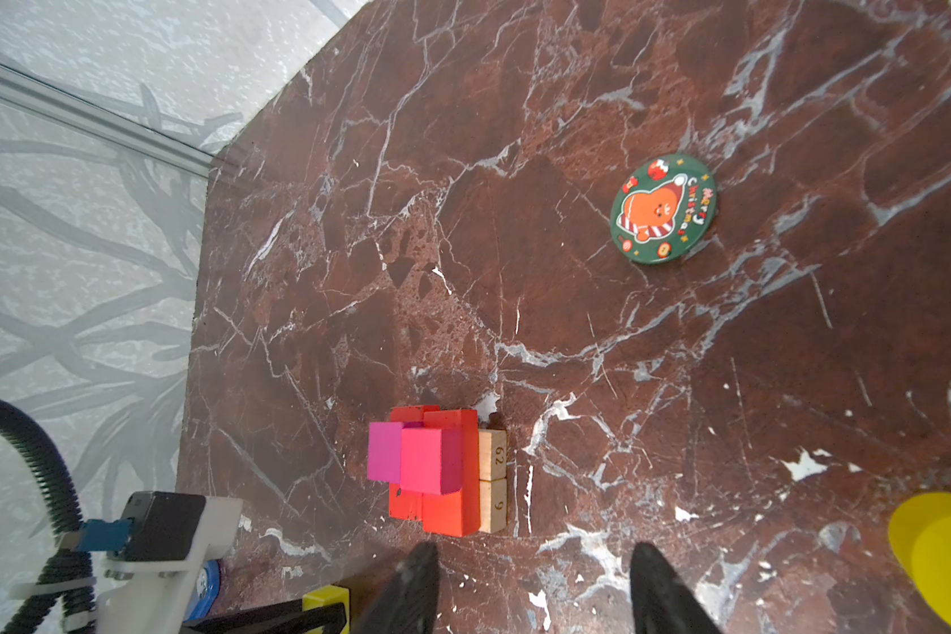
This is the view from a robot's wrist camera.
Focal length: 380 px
[request] To guide a person at the camera from the green round badge to the yellow cube at (330, 595), do I say go right or left?
[reply] left
[request] If you kept only the pixel columns with index above width / 2, would the green round badge still be visible?
[reply] yes
[request] Annotating this image, I draw a line starting at the yellow cube at (330, 595) and ending at the gripper. Does it head right or left?
[reply] right
[request] Suppose someone stood far beyond both objects, looking straight back toward the camera. Which would be nearer to them, the yellow cube at (330, 595) or the green round badge?
[reply] the yellow cube
[request] If the photo is rotated 90 degrees clockwise, which ends up farther left: the green round badge or the yellow cube at (330, 595)?
[reply] the yellow cube
